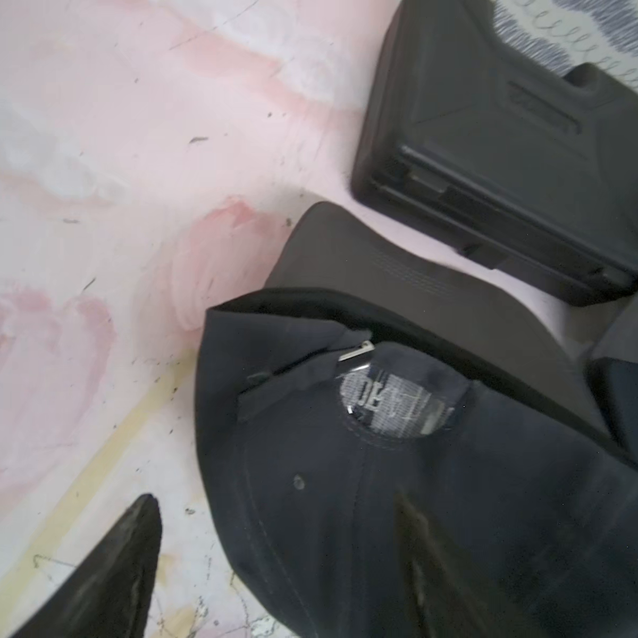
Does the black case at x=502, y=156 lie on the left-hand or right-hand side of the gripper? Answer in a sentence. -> Measured against the claw, the black case lies right.
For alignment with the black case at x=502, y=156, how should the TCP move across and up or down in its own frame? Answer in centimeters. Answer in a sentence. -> The sideways and vertical offset from the gripper's axis to the black case at x=502, y=156 is 14.9 cm to the right and 6.6 cm up.
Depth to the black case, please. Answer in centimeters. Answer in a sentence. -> The range from the camera to the black case is 23.7 cm.
